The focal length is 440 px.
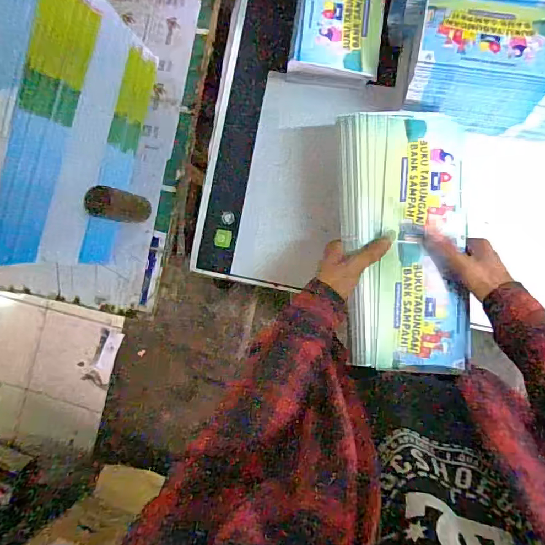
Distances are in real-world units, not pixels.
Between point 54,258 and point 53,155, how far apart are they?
0.133 m

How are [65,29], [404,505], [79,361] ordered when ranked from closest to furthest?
[404,505] → [65,29] → [79,361]

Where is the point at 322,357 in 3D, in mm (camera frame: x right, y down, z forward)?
(56, 90, 497)

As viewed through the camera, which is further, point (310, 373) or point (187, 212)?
point (187, 212)

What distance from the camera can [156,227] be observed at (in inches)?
26.58

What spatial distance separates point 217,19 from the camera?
25.91 inches

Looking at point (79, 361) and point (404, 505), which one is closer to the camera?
point (404, 505)

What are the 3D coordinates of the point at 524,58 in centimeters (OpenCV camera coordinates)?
(28.4, -24.2, 45.8)

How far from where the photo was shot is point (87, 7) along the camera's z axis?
19.44 inches

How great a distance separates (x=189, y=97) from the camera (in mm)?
665

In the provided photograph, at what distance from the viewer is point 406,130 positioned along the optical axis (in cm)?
51.6

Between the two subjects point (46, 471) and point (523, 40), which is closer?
point (523, 40)

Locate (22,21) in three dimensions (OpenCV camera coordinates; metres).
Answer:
(-0.250, -0.253, 0.431)

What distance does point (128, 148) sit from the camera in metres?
0.649

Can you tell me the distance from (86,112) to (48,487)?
1.600 metres

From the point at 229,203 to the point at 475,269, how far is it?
373 millimetres

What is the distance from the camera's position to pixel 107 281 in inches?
26.97

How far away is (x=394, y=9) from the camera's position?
588mm

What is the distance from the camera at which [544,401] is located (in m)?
0.420

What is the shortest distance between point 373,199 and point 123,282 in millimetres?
394

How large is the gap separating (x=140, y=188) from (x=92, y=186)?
0.078 meters

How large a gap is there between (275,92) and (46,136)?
0.333 meters

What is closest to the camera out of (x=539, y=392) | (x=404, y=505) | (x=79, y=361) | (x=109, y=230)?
(x=404, y=505)
